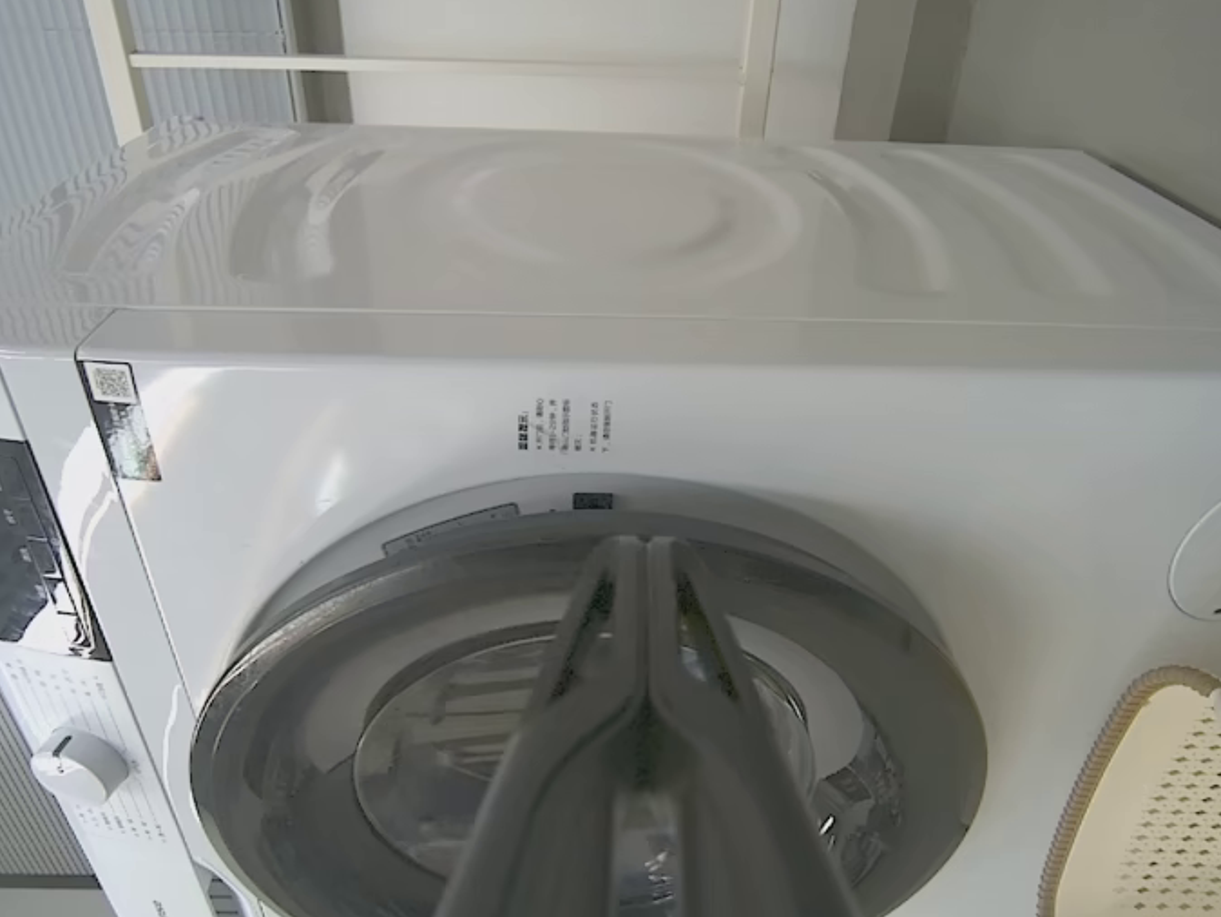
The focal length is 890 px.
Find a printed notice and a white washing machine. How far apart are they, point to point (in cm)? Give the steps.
Printed notice: at (567, 423), depth ≈ 41.1 cm
White washing machine: at (285, 395), depth ≈ 39.9 cm
Difference across the image ≈ 12.7 cm
Depth difference = 41.1 - 39.9 = 1.2 cm
Straight-line distance = sqrt(difference across the image^2 + depth difference^2) = sqrt(12.7^2 + 1.2^2) = 12.8 cm
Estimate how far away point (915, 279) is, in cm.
47.8
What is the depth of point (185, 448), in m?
0.412
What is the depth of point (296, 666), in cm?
42.8
